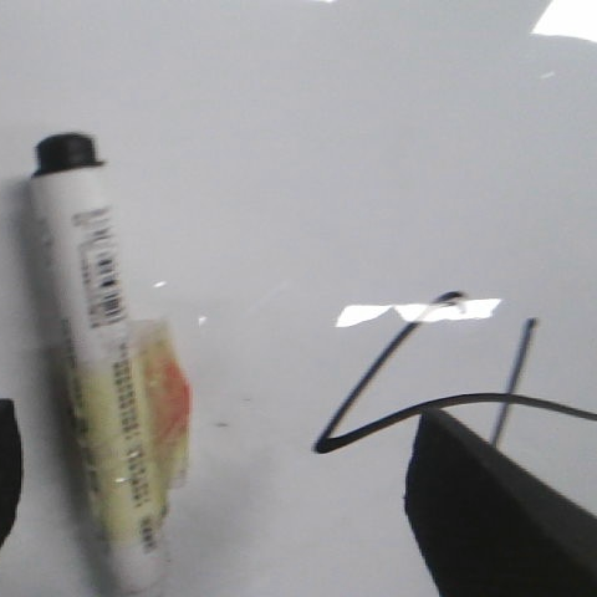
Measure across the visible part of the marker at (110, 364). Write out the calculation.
True size: about 1.6 cm
Endpoints: (67, 373), (139, 359)
Size in pixels = sqrt((139 - 67)^2 + (373 - 359)^2) = 73 px
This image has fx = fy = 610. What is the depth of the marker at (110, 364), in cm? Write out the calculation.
Depth = focal length * true size / size in pixels = 610 * 1.6 / 73 = 13.4 cm
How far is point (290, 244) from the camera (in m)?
0.17
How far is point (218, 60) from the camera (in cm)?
15.7
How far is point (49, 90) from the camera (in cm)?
14.3
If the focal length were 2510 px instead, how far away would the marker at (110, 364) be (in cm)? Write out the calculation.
Depth = focal length * true size / size in pixels = 2510 * 1.6 / 73 = 55.0 cm
